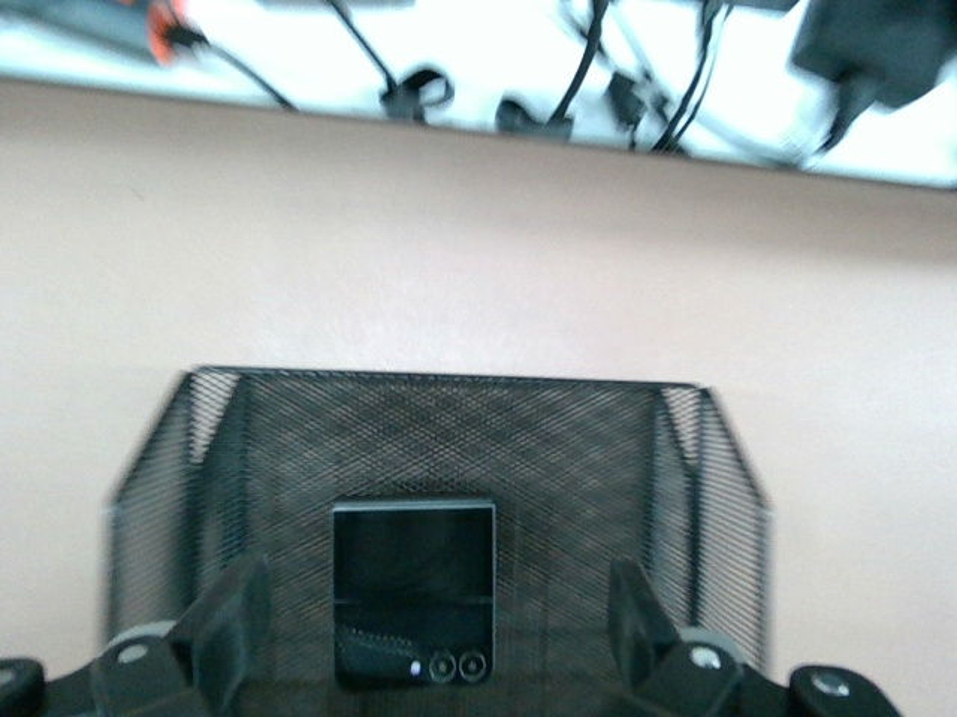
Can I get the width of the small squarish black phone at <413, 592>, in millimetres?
76
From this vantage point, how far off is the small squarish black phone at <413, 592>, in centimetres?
27.3
